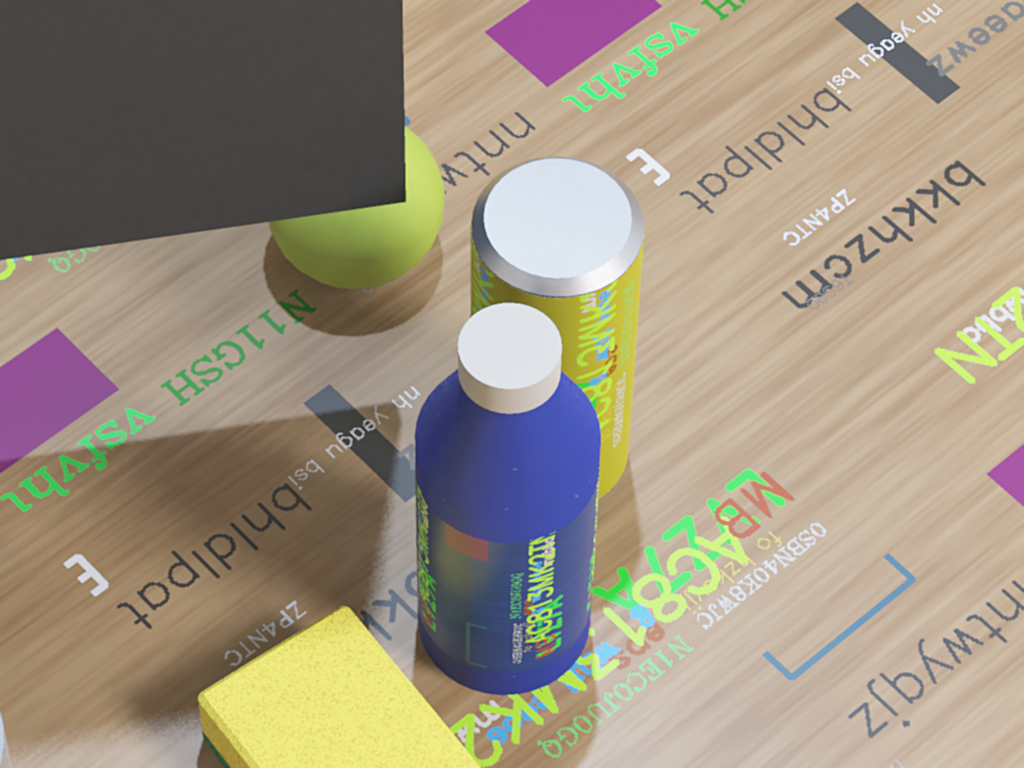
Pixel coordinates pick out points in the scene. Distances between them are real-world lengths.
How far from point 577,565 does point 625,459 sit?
3.64 inches

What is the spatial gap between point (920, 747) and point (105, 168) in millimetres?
317

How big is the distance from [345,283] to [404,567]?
0.104 meters

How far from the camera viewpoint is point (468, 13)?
4.481 feet

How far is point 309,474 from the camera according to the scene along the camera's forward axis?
4.120ft

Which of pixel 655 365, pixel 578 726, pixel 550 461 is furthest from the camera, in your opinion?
pixel 655 365

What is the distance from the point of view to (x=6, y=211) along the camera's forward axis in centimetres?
116.6

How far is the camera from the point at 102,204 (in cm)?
117.3

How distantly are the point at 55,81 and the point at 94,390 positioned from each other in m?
0.180

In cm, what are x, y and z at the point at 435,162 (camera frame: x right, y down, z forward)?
(-2.6, -7.5, 128.0)

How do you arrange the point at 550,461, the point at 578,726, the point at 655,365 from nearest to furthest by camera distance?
the point at 550,461
the point at 578,726
the point at 655,365

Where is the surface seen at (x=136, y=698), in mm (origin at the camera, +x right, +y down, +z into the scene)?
(-120, 101, 1208)

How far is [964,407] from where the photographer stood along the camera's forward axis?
4.179ft

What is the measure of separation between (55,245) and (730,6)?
304 millimetres

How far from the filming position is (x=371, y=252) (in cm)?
126.1

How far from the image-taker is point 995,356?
1.285 m

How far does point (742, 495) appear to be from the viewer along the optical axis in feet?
4.112

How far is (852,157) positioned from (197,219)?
0.865 ft

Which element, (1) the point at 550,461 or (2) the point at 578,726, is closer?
(1) the point at 550,461

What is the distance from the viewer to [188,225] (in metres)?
1.190

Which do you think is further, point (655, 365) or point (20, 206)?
point (655, 365)

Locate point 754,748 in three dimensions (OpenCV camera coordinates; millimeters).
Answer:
(77, 116, 1201)
